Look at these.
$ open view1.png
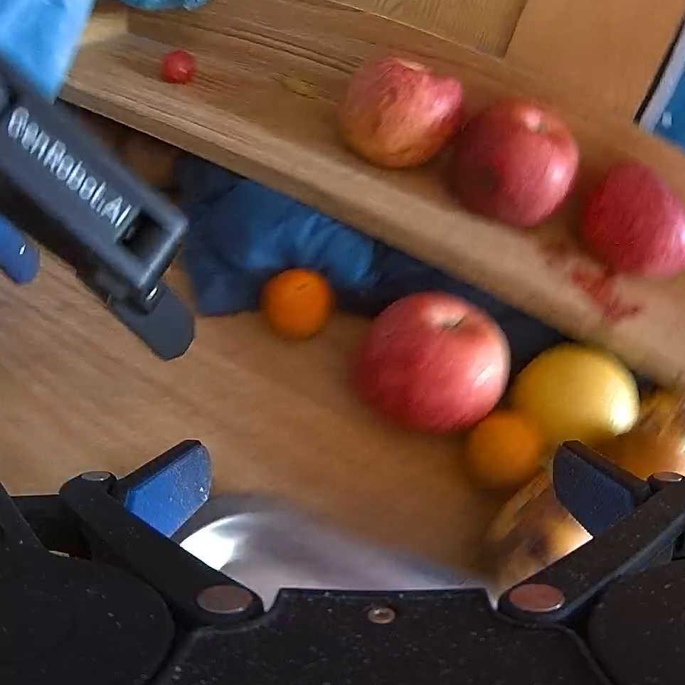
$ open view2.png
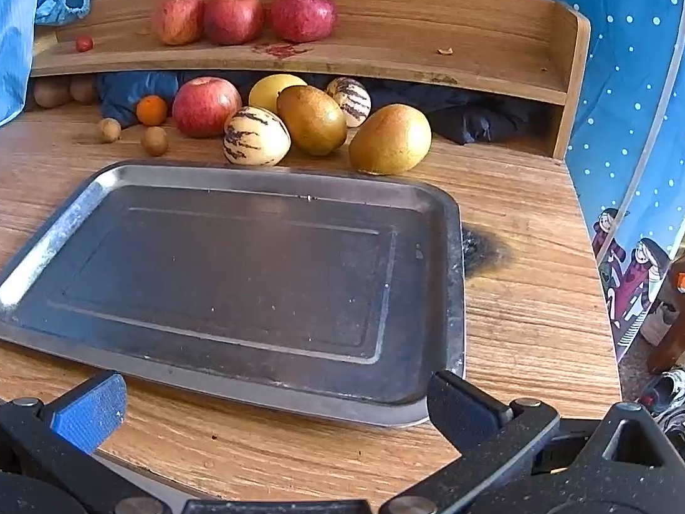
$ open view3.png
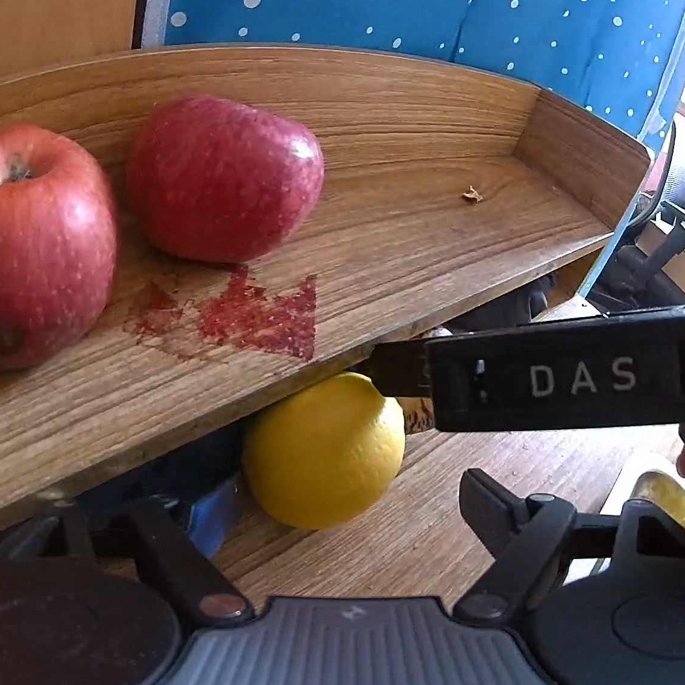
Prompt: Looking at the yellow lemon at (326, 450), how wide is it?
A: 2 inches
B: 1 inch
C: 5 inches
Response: A

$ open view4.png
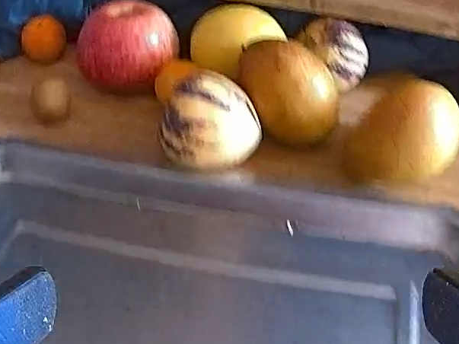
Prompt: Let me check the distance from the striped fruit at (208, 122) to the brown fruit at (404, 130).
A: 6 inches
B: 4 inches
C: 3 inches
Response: B

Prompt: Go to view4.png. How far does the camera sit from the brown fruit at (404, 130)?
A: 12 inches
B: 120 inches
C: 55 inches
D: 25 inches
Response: A

